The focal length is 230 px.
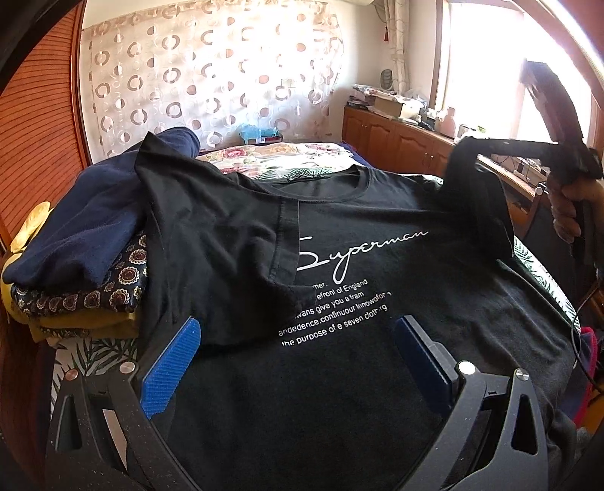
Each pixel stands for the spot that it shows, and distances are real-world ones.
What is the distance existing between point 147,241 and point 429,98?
221.5 centimetres

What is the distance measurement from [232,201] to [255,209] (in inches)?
1.14

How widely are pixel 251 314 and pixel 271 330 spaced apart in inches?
0.78

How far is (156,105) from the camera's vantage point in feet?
4.371

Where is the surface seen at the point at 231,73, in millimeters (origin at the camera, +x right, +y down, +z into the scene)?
(-525, -1461, 1408)

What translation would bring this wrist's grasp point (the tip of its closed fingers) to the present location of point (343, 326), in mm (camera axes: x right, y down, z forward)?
(36, 20, 42)

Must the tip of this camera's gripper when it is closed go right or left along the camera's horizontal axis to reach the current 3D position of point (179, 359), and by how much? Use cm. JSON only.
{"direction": "left", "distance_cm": 5.1}

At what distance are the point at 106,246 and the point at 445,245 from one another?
0.344 m

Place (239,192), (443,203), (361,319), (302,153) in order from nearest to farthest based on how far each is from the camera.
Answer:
(361,319), (239,192), (443,203), (302,153)

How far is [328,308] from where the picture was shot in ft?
0.608

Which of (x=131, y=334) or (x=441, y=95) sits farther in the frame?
(x=441, y=95)

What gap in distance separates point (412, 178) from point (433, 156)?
3.967ft

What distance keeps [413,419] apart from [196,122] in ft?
6.863

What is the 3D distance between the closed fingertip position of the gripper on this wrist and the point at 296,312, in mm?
33

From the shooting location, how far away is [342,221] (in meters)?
0.278

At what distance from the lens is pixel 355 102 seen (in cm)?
180.3

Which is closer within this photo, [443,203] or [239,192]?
[239,192]

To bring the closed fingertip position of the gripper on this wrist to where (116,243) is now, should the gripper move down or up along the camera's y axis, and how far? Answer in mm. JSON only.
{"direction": "up", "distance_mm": 43}

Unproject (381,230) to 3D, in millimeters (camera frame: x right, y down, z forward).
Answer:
(103, -29, 270)

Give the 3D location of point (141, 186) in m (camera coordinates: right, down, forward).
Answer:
(-0.154, -0.069, 0.189)

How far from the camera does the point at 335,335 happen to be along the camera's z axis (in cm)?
16.6

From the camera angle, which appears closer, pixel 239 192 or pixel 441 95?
pixel 239 192

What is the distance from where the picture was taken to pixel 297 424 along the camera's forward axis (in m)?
0.114

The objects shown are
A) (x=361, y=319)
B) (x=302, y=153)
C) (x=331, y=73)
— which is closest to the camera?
(x=361, y=319)

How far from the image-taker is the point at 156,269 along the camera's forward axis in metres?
0.143

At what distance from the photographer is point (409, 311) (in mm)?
181

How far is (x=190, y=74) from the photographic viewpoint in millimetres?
1283
